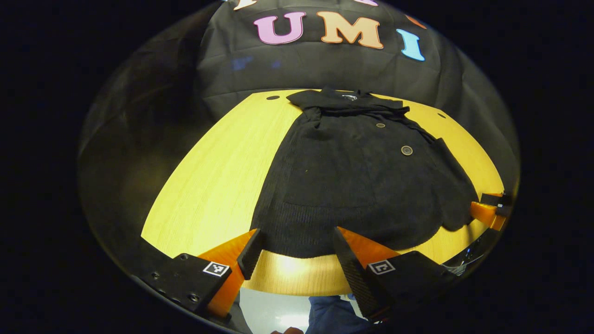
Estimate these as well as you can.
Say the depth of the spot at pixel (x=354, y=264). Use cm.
Roughly 7cm
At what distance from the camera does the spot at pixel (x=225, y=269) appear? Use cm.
Roughly 6cm
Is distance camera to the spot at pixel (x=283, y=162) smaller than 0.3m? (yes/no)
Yes
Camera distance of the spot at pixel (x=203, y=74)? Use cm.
Roughly 61cm
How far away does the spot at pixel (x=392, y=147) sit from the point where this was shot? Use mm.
Roughly 225mm
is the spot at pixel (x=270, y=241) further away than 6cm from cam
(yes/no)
Yes
